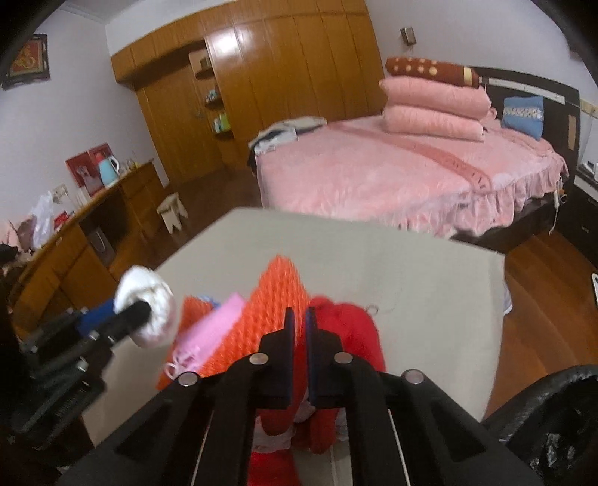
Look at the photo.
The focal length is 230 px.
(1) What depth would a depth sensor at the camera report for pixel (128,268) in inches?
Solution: Pixel (128,268) lies at roughly 48.2 inches from the camera.
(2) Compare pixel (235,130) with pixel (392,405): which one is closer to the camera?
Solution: Between pixel (235,130) and pixel (392,405), the one more in the foreground is pixel (392,405).
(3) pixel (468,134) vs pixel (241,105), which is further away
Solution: In this photo, of pixel (468,134) and pixel (241,105), the more distant one is pixel (241,105).
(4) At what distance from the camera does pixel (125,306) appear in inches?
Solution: Pixel (125,306) appears at a camera distance of 5.2 inches.
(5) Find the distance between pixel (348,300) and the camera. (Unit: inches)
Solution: The image puts pixel (348,300) at a depth of 10.6 inches.
